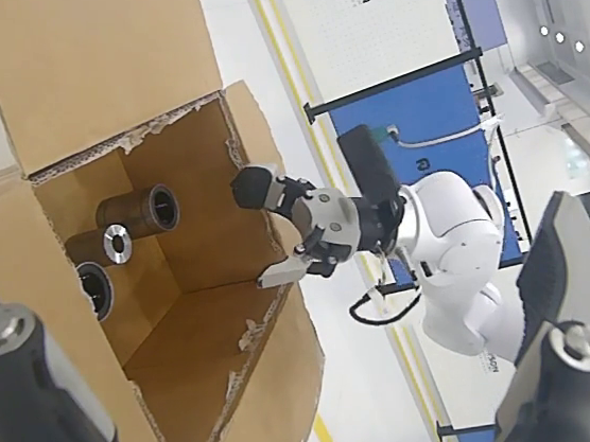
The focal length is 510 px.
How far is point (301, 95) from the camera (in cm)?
318.4
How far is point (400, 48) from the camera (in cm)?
292.3
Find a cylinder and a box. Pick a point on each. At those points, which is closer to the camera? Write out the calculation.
Cylinder: pixel (149, 211), depth ≈ 51.0 cm
Box: pixel (97, 55), depth ≈ 33.2 cm
Depths: 33.2 < 51.0
Closer to the camera: box
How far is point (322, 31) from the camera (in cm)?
299.4
